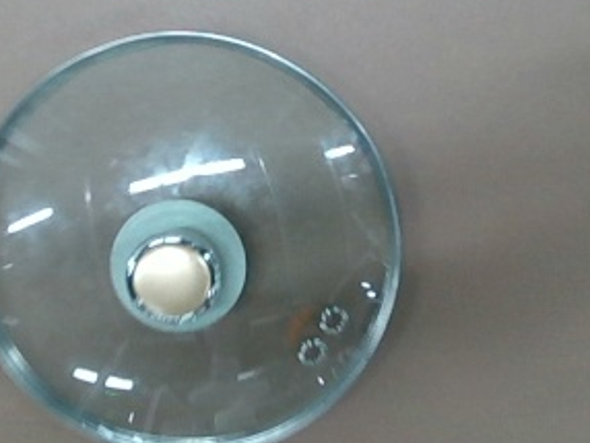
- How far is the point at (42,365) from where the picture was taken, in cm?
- I'd say 45.6 centimeters.
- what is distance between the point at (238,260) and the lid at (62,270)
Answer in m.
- ~0.104 meters
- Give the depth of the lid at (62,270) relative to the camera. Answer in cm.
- About 44.5 centimeters.
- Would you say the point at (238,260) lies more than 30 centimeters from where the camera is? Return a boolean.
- True
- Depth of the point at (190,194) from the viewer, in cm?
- Looks like 43.9 centimeters.
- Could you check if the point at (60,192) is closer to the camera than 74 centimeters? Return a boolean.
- True
